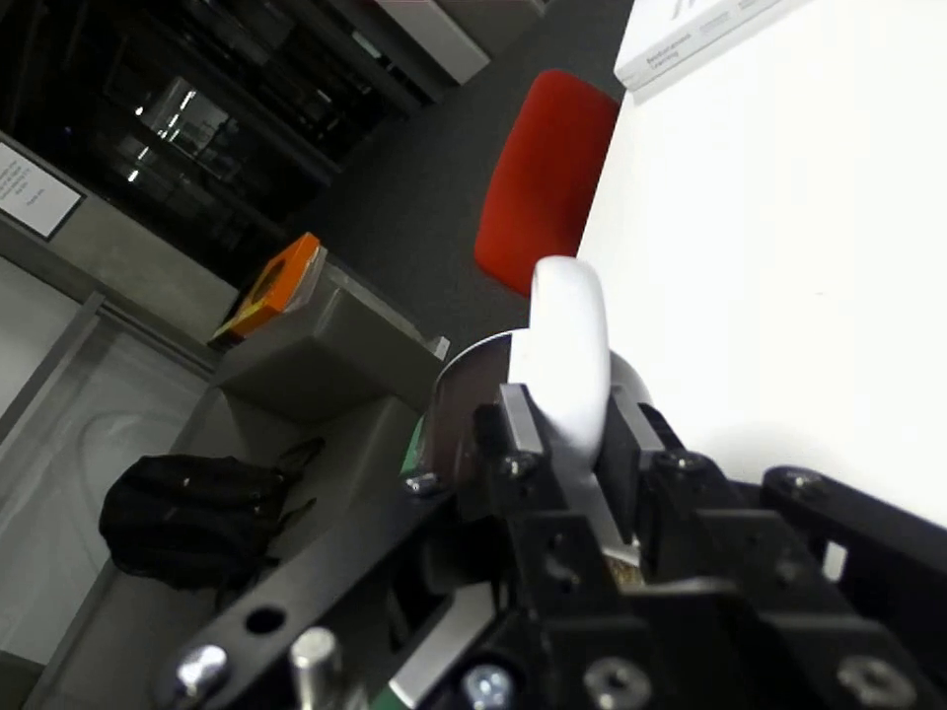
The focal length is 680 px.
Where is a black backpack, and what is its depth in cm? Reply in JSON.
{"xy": [191, 521], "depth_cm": 172.0}
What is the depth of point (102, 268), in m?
2.344
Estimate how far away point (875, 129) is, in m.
0.517
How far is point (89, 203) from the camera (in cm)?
236.9
